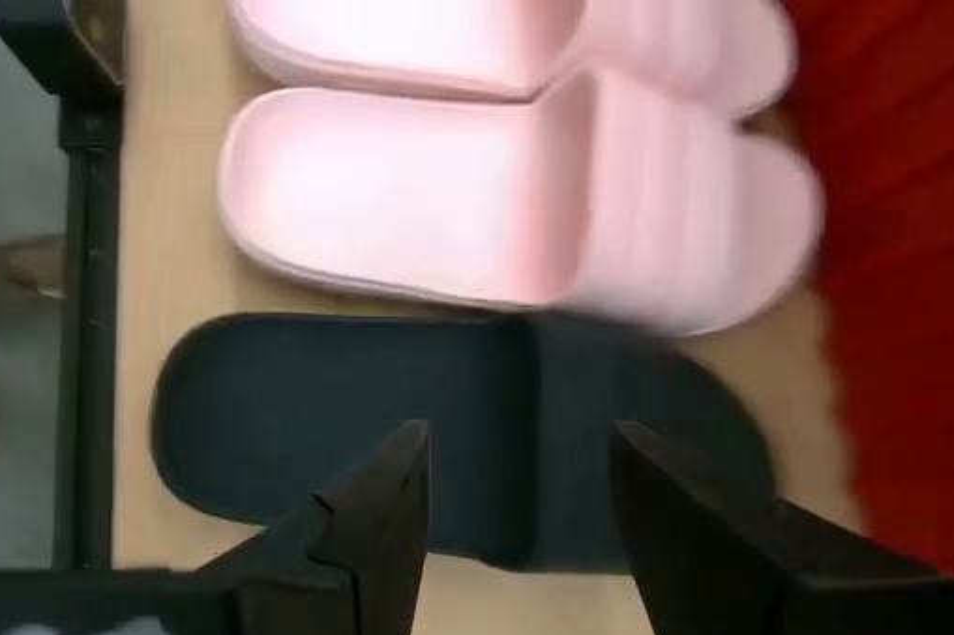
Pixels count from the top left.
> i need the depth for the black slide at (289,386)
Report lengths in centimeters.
Roughly 21.5 centimetres.
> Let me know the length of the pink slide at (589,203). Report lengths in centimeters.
Roughly 23.6 centimetres.
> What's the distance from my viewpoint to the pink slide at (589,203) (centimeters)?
Roughly 21.3 centimetres.
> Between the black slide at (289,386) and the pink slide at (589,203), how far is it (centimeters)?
Roughly 12.4 centimetres.
